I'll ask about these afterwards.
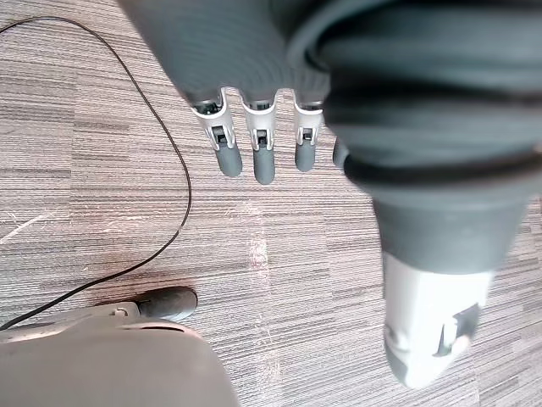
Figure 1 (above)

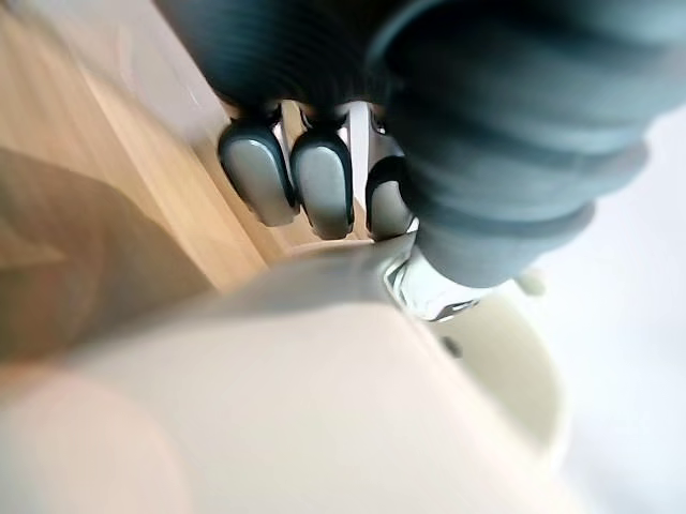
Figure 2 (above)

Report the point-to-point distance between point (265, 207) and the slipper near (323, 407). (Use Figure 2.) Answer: 5.0cm
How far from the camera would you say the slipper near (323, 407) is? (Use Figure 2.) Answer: Around 6.6cm.
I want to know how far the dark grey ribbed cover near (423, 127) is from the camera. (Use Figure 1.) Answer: 4.7cm from the camera.
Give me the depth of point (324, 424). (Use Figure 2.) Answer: 6.4cm, roughly.
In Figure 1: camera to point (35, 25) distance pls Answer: I'd estimate 50.4cm.
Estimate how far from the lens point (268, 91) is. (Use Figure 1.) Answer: Depth: 8.6cm.
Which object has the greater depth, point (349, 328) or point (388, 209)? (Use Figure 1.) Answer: I think point (349, 328).
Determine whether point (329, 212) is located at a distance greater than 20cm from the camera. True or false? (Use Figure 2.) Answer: false
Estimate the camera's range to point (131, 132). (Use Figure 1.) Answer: Point (131, 132) sits about 53.8cm away.
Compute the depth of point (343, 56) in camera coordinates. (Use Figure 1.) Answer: Approximately 5.0cm.
